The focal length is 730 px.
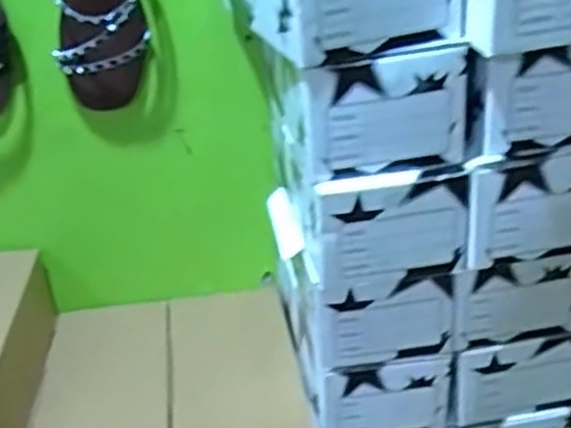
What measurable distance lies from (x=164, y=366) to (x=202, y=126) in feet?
0.90

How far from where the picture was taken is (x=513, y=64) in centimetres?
55.9

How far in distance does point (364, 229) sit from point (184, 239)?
0.36 metres

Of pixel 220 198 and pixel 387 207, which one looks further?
pixel 220 198

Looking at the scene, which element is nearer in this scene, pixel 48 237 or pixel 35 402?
pixel 35 402

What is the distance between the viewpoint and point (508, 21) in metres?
0.50

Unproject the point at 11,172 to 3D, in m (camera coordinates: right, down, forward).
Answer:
(-0.311, -0.046, 0.803)

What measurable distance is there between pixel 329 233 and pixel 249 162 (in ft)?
0.99

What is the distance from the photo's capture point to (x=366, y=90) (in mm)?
541

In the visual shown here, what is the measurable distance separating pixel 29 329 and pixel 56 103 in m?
0.24

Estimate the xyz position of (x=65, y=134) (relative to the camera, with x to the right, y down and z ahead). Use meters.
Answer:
(-0.242, -0.087, 0.787)

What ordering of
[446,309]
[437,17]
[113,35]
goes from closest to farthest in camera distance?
1. [437,17]
2. [446,309]
3. [113,35]

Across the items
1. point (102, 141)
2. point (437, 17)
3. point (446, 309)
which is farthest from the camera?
point (102, 141)

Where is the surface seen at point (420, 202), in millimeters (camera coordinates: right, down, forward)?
(104, -8, 578)

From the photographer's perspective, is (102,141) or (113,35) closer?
(113,35)

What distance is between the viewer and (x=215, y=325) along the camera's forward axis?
853 millimetres

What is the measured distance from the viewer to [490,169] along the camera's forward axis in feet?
1.90

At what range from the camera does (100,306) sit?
89.5 cm

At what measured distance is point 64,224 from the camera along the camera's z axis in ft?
2.75

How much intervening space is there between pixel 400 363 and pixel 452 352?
48 millimetres

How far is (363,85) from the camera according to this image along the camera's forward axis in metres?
0.54

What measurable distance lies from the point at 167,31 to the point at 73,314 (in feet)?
1.19

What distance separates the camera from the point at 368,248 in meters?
0.59
